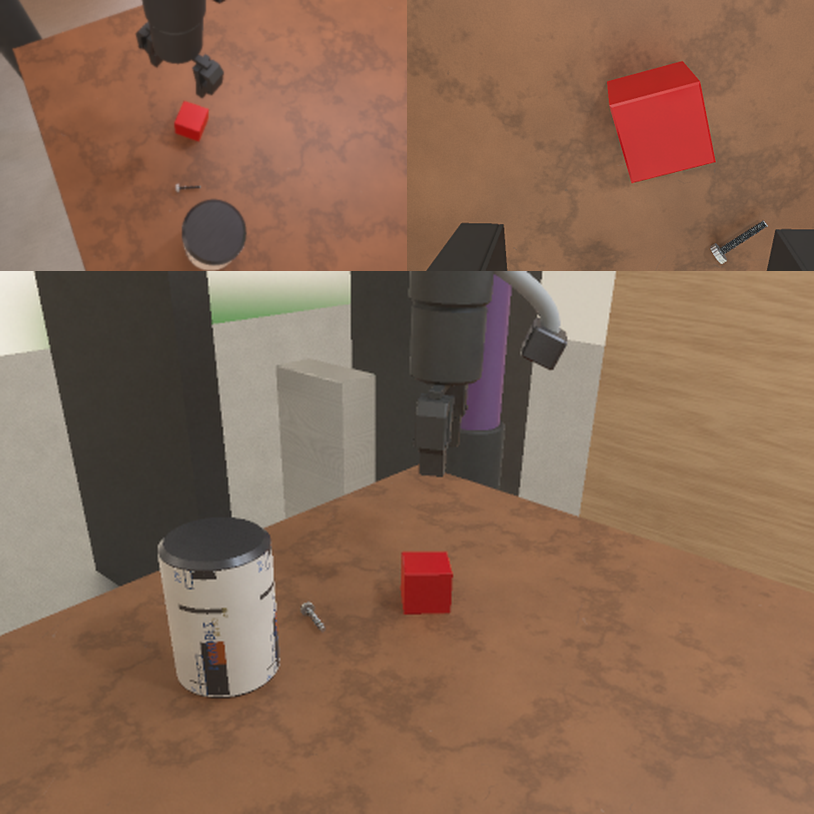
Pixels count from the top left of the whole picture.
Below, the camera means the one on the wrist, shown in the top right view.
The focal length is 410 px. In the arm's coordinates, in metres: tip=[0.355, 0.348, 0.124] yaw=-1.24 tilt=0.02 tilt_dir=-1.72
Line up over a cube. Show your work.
Cube: pixel (661, 120)
Where the gripper would land: (619, 125)
Offset right in the image ≈ 0.018 m
Offset up in the image ≈ 0.003 m
Image right, in the arm's axes = (cos(yaw), sin(yaw)) = (cos(-1.24), sin(-1.24)) = (0.325, -0.946)
Image up, in the arm's axes = (-sin(yaw), cos(yaw)) = (0.946, 0.325)
Move = offset right * image right + offset up * image up = 0.018 * (0.325, -0.946) + 0.003 * (0.946, 0.325) = (0.009, -0.016) m
Target = tip + move = (0.355, 0.348) + (0.009, -0.016) = (0.364, 0.332) m
Distance to move = sqrt(0.009^2 + (-0.016)^2) = 0.018 m
Lined up before the move (within 0.02 m)? 0.018 < 0.02, so yes
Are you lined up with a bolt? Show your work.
Bolt: pixel (736, 242)
Where the gripper would land: (619, 125)
Offset right in the image ≈ 0.074 m
Offset up in the image ≈ -0.086 m
Image right, in the arm's axes = (cos(yaw), sin(yaw)) = (cos(-1.24), sin(-1.24)) = (0.325, -0.946)
Image up, in the arm's axes = (-sin(yaw), cos(yaw)) = (0.946, 0.325)
Move = offset right * image right + offset up * image up = 0.074 * (0.325, -0.946) + (-0.086) * (0.946, 0.325) = (-0.057, -0.098) m
Target = tip + move = (0.355, 0.348) + (-0.057, -0.098) = (0.298, 0.250) m
Distance to move = sqrt((-0.057)^2 + (-0.098)^2) = 0.113 m
Lined up (within 0.02 m)? 0.113 >= 0.02, so no
